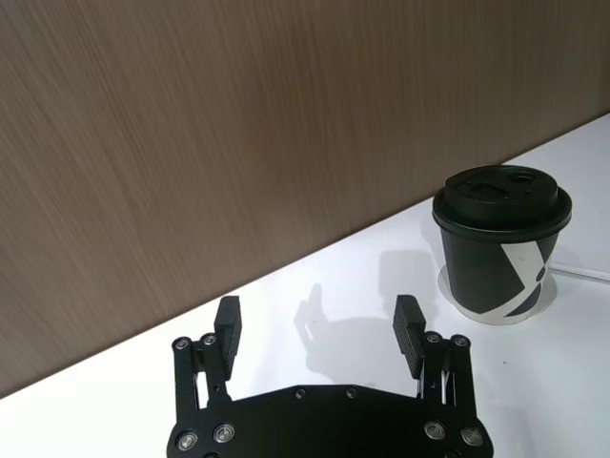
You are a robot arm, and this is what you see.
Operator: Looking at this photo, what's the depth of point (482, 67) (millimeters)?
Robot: about 442 millimeters
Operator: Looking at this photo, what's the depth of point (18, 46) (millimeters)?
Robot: about 253 millimeters
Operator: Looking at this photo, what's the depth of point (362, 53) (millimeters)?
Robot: about 367 millimeters
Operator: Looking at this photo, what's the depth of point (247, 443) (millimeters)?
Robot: about 104 millimeters
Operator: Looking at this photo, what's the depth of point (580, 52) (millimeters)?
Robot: about 511 millimeters
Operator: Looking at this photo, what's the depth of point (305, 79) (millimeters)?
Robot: about 352 millimeters
